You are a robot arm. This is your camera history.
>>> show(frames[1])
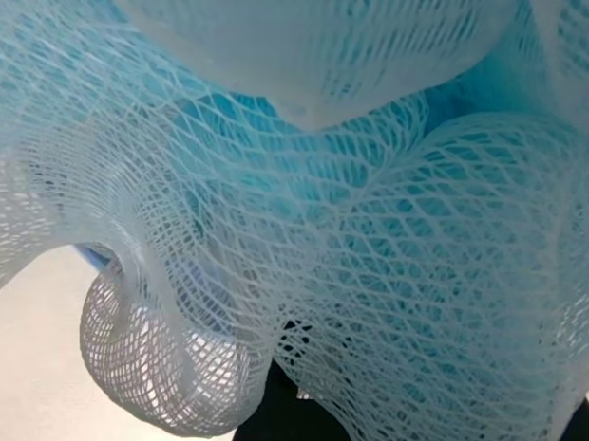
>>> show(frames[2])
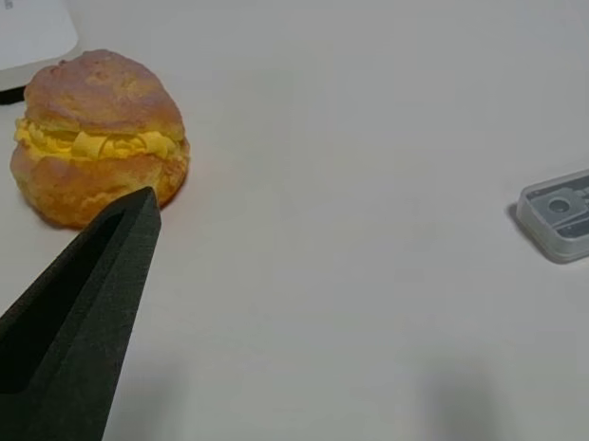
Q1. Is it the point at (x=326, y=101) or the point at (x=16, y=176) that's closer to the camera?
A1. The point at (x=16, y=176), I think.

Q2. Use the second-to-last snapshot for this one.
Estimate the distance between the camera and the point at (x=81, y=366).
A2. Maybe 227 millimeters.

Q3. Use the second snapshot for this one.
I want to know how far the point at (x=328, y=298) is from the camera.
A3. Maybe 240 millimeters.

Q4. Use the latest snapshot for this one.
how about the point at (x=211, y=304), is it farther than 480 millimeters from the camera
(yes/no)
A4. No

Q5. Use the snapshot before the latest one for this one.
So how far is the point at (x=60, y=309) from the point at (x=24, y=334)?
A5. About 16 millimeters.

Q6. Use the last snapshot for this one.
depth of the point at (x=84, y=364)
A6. That's 86 millimeters.

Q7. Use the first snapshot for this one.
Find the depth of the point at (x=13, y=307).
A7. Maybe 228 millimeters.

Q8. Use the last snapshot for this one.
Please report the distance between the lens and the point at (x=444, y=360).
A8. I'd estimate 215 millimeters.

